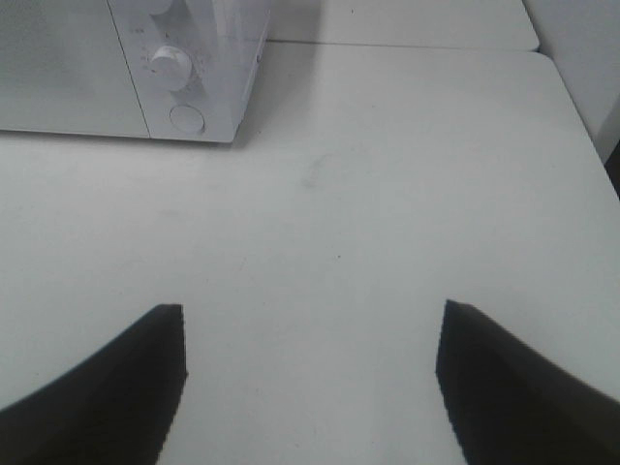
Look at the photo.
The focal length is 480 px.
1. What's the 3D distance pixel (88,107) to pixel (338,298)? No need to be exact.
The actual distance between pixel (88,107) and pixel (338,298) is close to 33 cm.
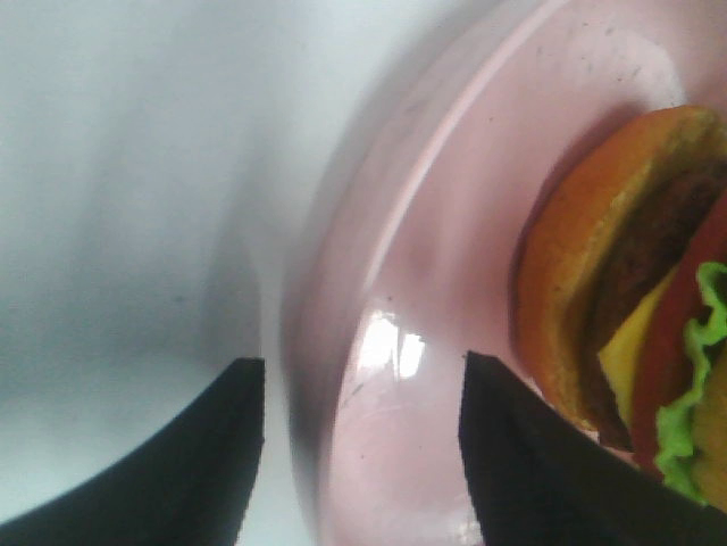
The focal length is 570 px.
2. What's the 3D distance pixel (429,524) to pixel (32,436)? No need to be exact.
The actual distance between pixel (429,524) and pixel (32,436) is close to 13 cm.
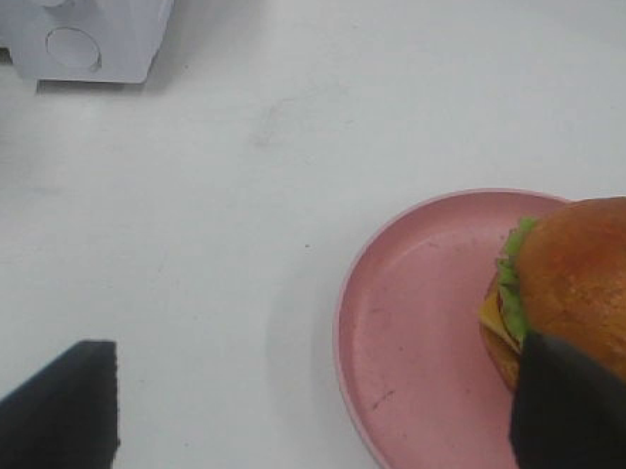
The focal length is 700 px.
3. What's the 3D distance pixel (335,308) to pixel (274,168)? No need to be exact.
The actual distance between pixel (335,308) and pixel (274,168) is close to 12 cm.
